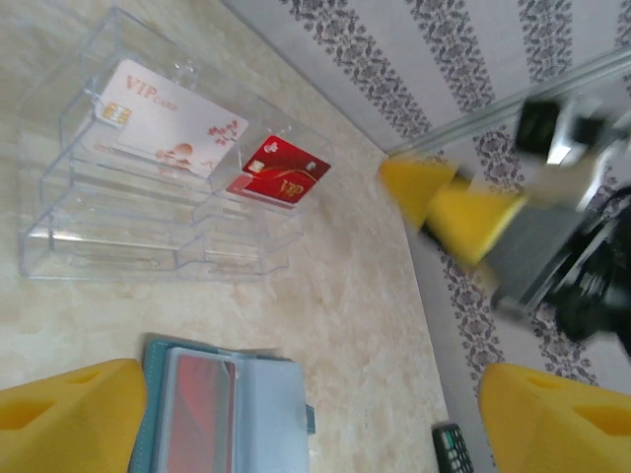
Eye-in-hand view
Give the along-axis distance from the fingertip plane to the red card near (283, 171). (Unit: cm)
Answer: 22.3 cm.
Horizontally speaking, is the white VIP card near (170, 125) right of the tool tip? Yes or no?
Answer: No.
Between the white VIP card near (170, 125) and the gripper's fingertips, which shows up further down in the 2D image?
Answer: The gripper's fingertips.
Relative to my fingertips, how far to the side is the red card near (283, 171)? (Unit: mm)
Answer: Left 22 mm.
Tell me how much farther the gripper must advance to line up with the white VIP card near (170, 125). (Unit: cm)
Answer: 14.8 cm.
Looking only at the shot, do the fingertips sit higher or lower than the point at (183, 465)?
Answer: Higher.
